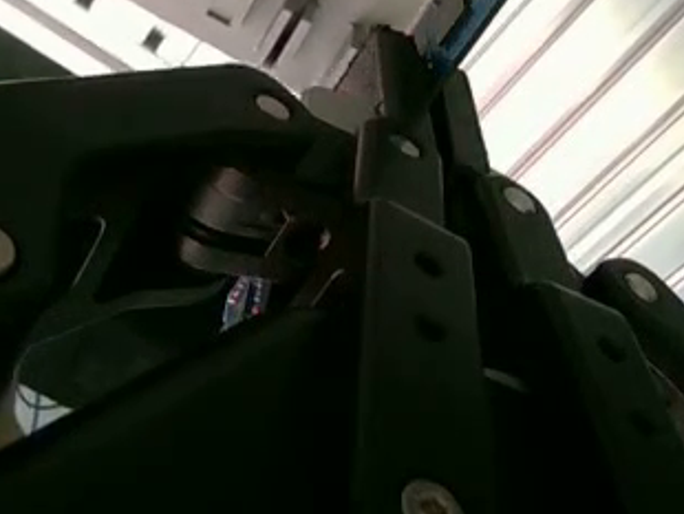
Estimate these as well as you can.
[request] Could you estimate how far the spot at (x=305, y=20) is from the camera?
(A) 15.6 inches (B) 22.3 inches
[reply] A
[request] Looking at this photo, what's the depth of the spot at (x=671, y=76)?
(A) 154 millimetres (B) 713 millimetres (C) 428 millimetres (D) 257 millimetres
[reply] C
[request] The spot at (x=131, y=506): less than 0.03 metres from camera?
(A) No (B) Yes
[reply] A
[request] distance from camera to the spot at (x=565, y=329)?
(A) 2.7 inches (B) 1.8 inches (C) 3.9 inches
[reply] C
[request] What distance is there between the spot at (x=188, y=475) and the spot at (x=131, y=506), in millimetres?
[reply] 6 millimetres.
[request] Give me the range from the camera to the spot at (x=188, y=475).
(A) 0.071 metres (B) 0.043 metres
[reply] A
